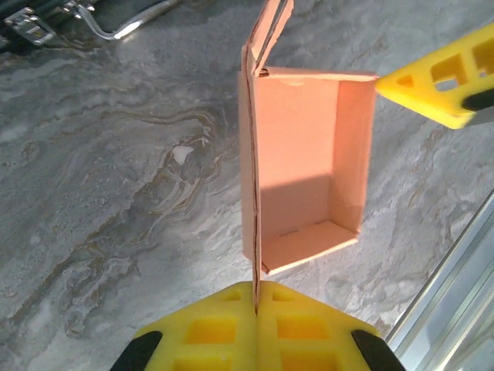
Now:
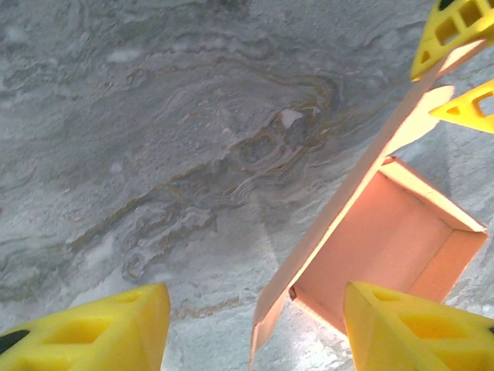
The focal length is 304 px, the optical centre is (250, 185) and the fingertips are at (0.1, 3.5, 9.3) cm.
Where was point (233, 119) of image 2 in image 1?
[129, 168]
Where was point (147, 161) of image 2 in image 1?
[61, 226]
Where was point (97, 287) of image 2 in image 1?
[47, 350]
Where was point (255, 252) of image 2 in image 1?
[179, 285]
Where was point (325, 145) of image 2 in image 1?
[220, 172]
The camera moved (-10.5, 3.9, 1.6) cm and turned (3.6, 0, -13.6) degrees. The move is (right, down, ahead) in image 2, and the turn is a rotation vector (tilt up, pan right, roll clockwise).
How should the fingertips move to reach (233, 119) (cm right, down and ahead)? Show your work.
Same point in image 1: (129, 168)
Lens distortion: small
Corrected for the turn = (129, 168) rotated by (-3.6, 0, 13.6) degrees = (135, 159)
Disparity in x = 135 - 233 = -98 px
Pixels from centre = 135 - 250 = -115 px
Depth = (focal length * move right - pixels from centre * move ahead) / disparity = (304 * (-10.5) - (-115) * 1.6) / (-98) = (-3192 - (-184)) / (-98) = -3008 / (-98) = 30.7 cm
Right of the camera = (x - centre x) * depth / focal length = (233 - 250) * 30.7 / 304 = -1.7 cm
Down from the camera = (y - centre y) * depth / focal length = (119 - 185) * 30.7 / 304 = -6.7 cm
Offset = (right, down, depth) - fingertips = (-1.7, -6.7, 30.7) - (0.1, 3.5, 9.3) = (-1.8, -10.2, 21.4) cm
Between the fingers? no
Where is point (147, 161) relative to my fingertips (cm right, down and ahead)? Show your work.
Same point in image 1: (61, 226)
Lens distortion: small
Corrected for the turn = (61, 226) rotated by (-3.6, 0, 13.6) degrees = (53, 199)
Disparity in x = 53 - 147 = -94 px
Pixels from centre = 53 - 250 = -197 px
Depth = (focal length * move right - pixels from centre * move ahead) / disparity = (304 * (-10.5) - (-197) * 1.6) / (-94) = (-3192 - (-315.2)) / (-94) = -2876.8 / (-94) = 30.6 cm
Right of the camera = (x - centre x) * depth / focal length = (147 - 250) * 30.6 / 304 = -10.4 cm
Down from the camera = (y - centre y) * depth / focal length = (161 - 185) * 30.6 / 304 = -2.4 cm
Offset = (right, down, depth) - fingertips = (-10.4, -2.4, 30.6) - (0.1, 3.5, 9.3) = (-10.5, -5.9, 21.3) cm
Between the fingers? no
